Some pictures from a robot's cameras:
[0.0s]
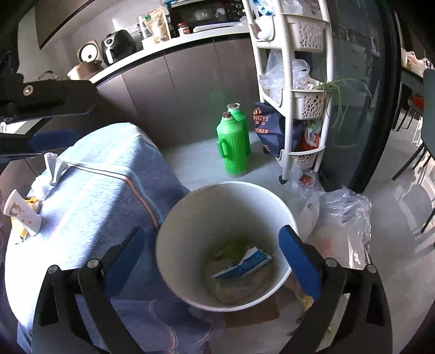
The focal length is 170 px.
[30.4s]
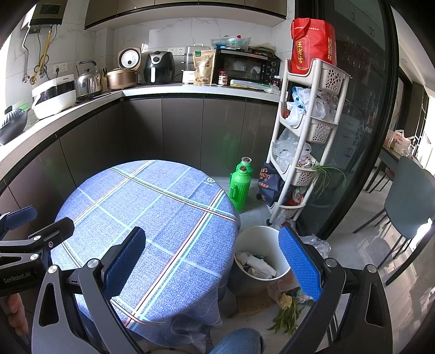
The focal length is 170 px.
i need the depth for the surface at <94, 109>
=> 71.4 cm
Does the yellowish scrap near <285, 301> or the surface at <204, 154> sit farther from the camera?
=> the surface at <204, 154>
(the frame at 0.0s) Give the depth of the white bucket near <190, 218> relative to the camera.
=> 29.2 cm
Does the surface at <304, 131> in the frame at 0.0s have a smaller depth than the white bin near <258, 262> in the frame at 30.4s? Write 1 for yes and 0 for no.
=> 0
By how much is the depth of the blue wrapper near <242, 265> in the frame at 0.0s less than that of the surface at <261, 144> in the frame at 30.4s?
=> 98.8 cm
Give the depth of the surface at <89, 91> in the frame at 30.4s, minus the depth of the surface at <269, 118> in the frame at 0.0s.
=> 12.4 cm
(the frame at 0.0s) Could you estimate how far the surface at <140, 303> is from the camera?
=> 18.0 cm
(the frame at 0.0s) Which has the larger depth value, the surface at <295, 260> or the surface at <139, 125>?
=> the surface at <139, 125>
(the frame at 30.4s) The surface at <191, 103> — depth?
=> 108.7 cm
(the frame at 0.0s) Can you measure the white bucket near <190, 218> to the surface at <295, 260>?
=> 22.8 cm
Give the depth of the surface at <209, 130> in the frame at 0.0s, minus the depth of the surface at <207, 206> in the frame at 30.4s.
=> 67.3 cm
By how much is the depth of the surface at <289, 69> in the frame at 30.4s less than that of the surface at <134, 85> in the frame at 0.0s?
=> 12.9 cm
